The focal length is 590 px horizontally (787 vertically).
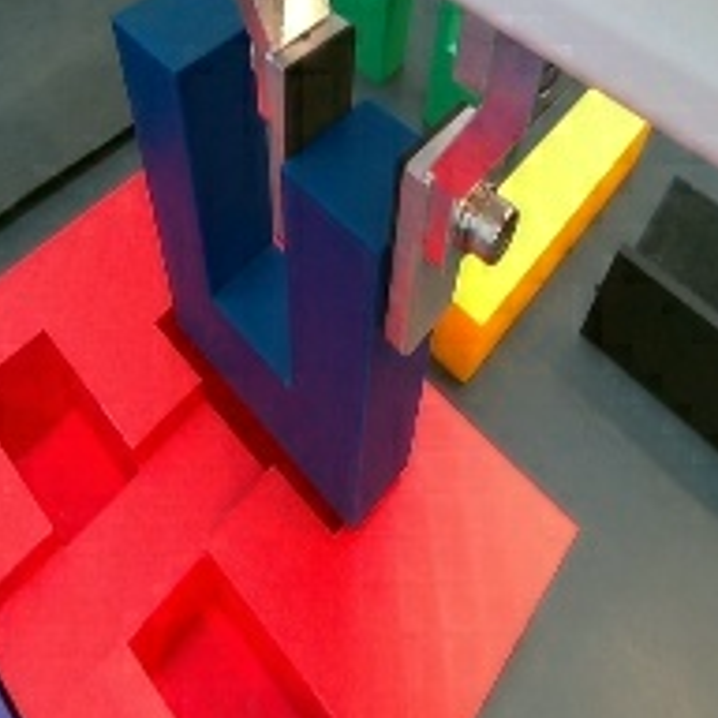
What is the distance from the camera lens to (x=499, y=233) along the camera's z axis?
4.41 inches

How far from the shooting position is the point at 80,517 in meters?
0.242

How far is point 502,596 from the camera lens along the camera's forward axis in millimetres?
202

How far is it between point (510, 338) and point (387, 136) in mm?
200

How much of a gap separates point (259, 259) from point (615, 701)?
7.70 inches

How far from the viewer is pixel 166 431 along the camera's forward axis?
226 mm

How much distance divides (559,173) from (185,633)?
0.265 metres

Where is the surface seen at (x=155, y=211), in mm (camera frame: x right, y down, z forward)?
(-70, -38, 198)

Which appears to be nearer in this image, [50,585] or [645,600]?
[50,585]

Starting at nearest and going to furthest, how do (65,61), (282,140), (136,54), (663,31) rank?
(663,31) → (282,140) → (136,54) → (65,61)

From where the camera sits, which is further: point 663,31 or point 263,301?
point 263,301

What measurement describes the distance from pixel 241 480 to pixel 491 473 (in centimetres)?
9.5

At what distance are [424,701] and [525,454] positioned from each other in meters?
0.134

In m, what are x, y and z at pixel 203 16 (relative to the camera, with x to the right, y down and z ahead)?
(-0.043, -0.072, 0.162)

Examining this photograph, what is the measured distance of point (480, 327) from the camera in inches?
11.09

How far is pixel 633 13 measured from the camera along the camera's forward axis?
65 millimetres

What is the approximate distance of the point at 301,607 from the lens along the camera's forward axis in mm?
194

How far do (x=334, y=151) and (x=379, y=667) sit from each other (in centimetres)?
12.2

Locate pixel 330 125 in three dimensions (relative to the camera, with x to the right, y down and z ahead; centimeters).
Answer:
(-0.7, -4.3, 14.5)

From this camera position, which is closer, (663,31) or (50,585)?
(663,31)

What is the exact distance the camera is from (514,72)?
0.308 ft

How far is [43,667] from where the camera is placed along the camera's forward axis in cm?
18.4

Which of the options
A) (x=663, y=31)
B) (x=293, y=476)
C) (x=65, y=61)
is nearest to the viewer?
(x=663, y=31)
